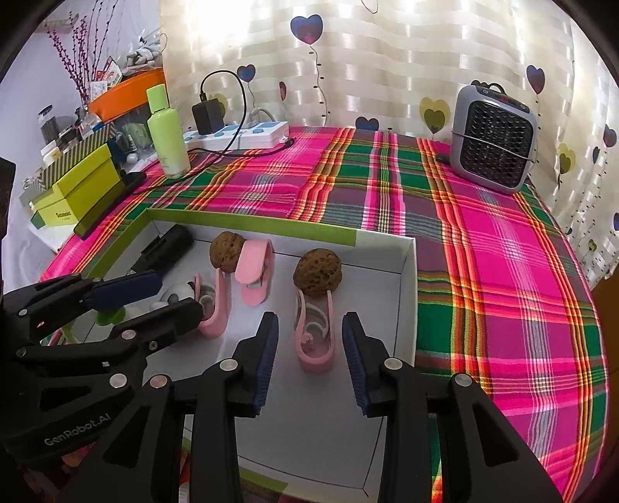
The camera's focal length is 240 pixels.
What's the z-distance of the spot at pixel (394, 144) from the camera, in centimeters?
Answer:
33.4 cm from the camera.
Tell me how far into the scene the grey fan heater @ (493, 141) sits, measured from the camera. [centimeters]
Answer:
Looks like 19.6 cm.
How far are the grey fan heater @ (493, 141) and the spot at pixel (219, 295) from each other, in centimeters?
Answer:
I get 33.3 cm.
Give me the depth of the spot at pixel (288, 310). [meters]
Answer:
I'd say 0.151 m.
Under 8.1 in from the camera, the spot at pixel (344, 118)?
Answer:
No
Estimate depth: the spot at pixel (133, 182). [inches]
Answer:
About 11.9 in from the camera.
